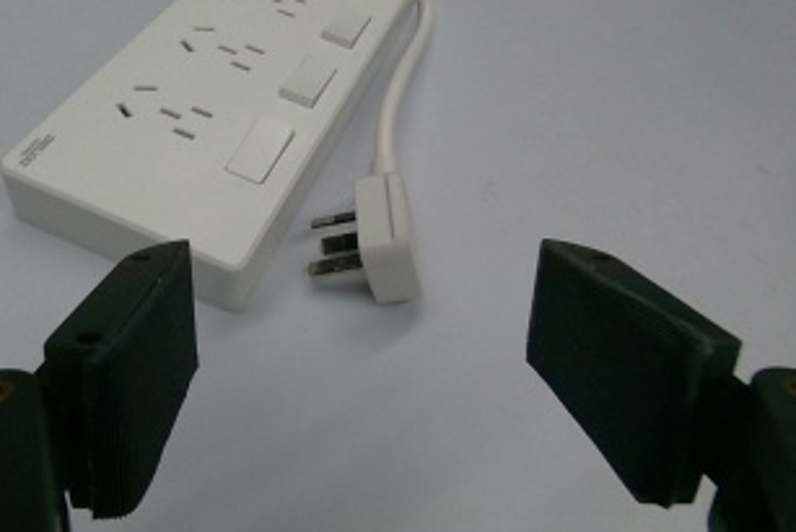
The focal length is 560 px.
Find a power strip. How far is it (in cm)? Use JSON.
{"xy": [180, 151], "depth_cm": 19.0}
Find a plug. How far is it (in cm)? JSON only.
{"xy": [374, 250], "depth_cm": 17.2}
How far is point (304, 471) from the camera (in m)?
0.160
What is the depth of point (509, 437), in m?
0.175
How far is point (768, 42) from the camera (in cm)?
35.2
